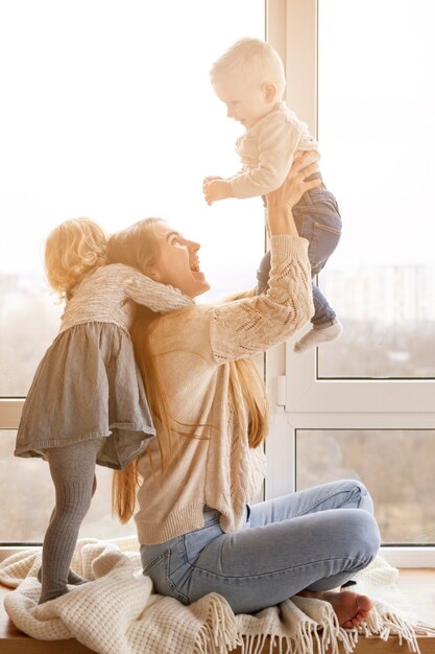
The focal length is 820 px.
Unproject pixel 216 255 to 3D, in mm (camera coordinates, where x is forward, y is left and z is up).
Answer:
(2377, 3, 207)

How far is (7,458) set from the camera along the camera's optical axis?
7.97 ft

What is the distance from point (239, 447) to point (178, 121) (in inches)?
39.1

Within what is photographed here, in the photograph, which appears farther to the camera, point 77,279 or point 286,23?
point 286,23

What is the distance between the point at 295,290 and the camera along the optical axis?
1.79m

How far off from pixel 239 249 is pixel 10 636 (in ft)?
3.93

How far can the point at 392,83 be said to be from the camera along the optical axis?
7.70ft

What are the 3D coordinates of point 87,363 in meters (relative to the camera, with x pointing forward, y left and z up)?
(1.79, 0.28, -0.08)

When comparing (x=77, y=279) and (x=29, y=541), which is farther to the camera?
(x=29, y=541)

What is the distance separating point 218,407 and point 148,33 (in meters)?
1.15

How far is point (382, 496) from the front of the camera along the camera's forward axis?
2.42 metres

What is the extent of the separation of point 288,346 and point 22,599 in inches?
38.9

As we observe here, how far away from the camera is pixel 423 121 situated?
2350 millimetres

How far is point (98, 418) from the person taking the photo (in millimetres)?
1743

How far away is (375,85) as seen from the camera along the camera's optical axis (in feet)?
7.71

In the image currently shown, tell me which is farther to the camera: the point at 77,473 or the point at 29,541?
the point at 29,541

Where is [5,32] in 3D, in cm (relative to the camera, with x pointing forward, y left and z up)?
(238, 62, 85)

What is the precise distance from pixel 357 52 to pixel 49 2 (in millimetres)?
904

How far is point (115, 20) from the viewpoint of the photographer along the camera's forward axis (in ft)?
7.78

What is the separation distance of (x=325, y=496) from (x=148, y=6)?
1468 millimetres

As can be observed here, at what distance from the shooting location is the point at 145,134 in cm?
236
